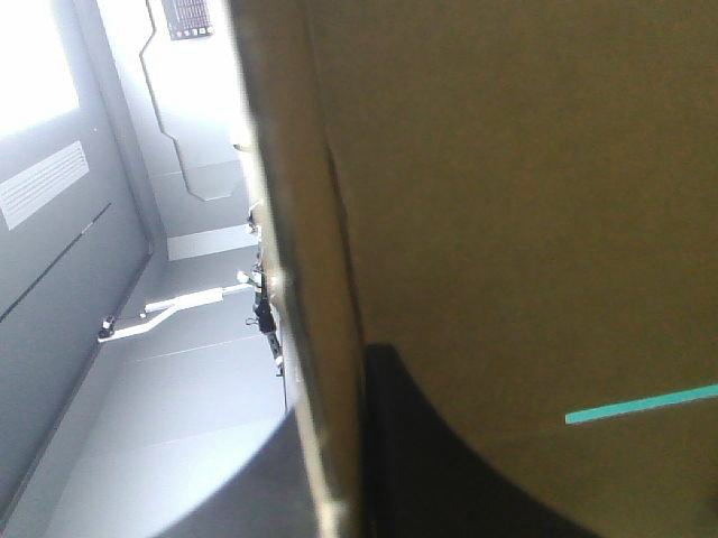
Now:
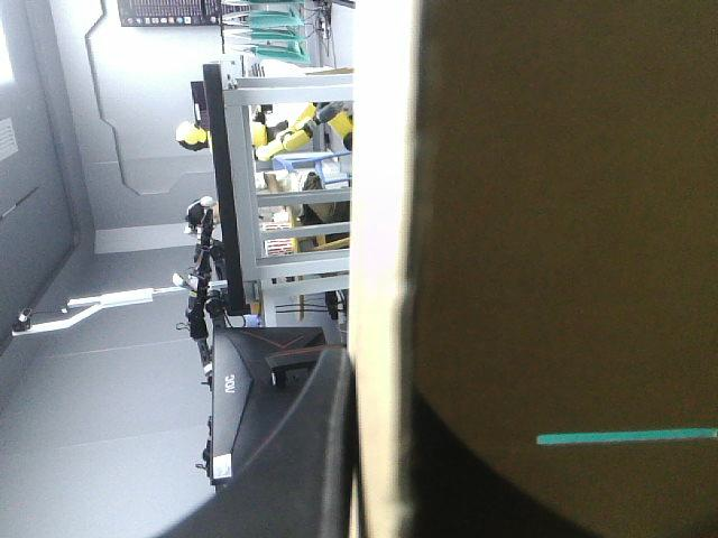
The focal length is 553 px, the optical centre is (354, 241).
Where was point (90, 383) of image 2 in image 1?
[172, 384]
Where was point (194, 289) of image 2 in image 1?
[259, 285]
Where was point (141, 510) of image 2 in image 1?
hidden
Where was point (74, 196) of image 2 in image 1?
[144, 208]
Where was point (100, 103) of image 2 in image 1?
[159, 118]
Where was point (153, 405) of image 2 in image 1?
[231, 401]
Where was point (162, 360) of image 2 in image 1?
[236, 357]
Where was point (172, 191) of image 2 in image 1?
[233, 195]
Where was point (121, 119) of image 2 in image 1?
[180, 130]
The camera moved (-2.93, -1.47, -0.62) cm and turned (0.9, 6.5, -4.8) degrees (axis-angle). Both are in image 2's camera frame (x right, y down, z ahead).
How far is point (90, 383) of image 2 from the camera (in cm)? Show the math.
Match in image 1: (172, 384)
Lens distortion: small
With the camera's turn undone = (172, 384) rotated by (-0.9, -6.5, 4.8) degrees = (86, 381)
Shift in x = 86 - 90 = -4 px, too small to triangulate
Depth by eye ≈ 329.6 cm
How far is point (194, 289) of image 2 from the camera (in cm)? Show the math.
Match in image 1: (259, 285)
Lens distortion: small
With the camera's turn undone = (259, 285) rotated by (-0.9, -6.5, 4.8) degrees = (189, 284)
Shift in x = 189 - 194 = -5 px, too small to triangulate
Depth by eye ≈ 206.1 cm
